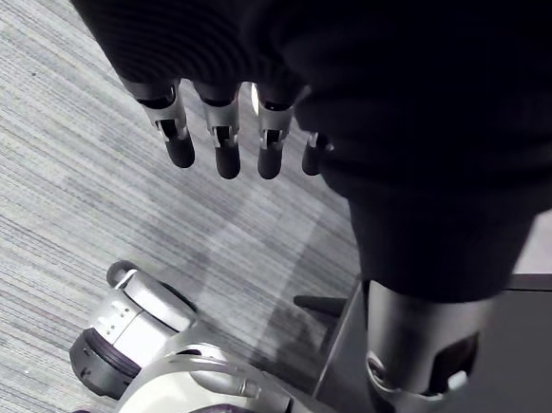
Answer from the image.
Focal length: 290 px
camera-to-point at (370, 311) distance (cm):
7
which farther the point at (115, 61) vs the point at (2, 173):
point at (2, 173)
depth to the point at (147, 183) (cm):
56
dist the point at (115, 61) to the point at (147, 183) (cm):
52
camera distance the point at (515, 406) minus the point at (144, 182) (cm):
-36
